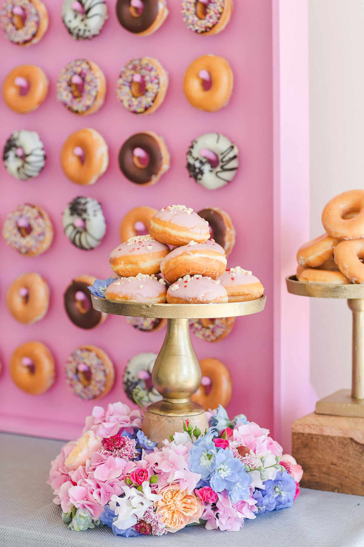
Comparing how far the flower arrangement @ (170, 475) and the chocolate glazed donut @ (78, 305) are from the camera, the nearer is the flower arrangement.
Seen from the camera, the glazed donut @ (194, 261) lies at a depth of 1.08 metres.
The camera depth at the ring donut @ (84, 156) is 1.46 metres.
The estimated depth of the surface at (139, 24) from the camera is 1.39 metres.
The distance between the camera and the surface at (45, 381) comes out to 1.51 metres.
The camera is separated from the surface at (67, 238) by 1.51 metres.
